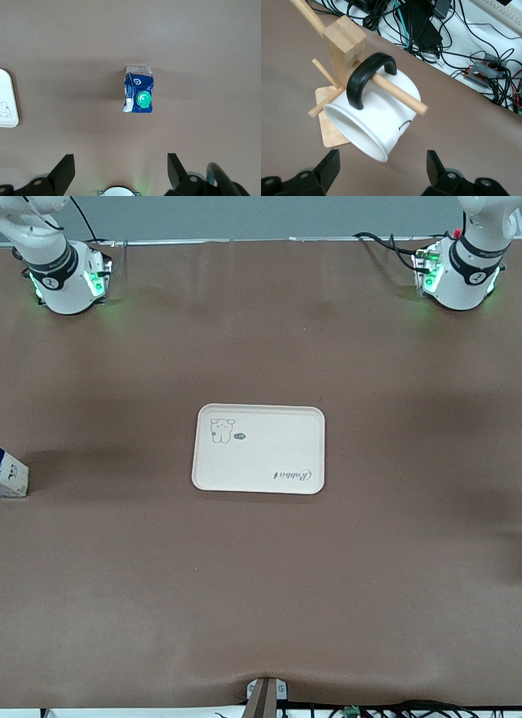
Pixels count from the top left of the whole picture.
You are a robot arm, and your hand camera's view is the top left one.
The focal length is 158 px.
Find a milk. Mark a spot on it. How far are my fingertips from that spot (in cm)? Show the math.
Where the fingertips would meet: pixel (120, 156), depth ≈ 16.4 cm
Milk: pixel (138, 90), depth ≈ 33.7 cm
Forward = object depth − fingertip depth = 33.7 − 16.4 = 17.3 cm
Right of the fingertips ≈ 2.7 cm
Down from the fingertips ≈ -7.7 cm
Total distance = √(forward² + right² + down²) = √(17.3² + 2.7² + (-7.7)²) = 19.1 cm
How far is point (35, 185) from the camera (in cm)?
9.9
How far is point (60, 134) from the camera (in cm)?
60.3
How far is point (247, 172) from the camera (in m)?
0.628
